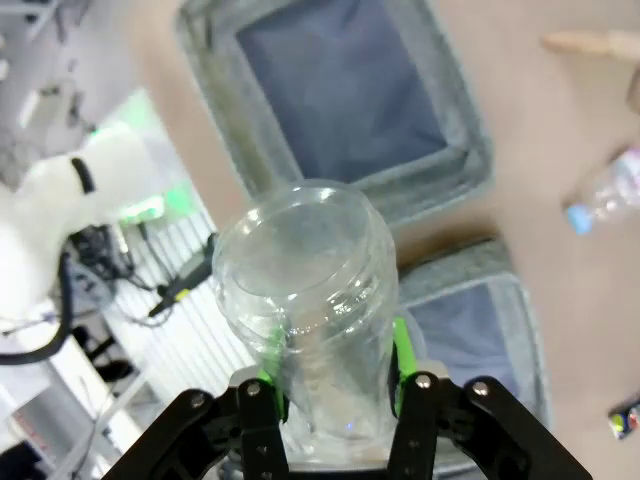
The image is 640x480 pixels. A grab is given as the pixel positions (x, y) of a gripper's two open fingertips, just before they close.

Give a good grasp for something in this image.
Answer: [[561, 231], [580, 195]]

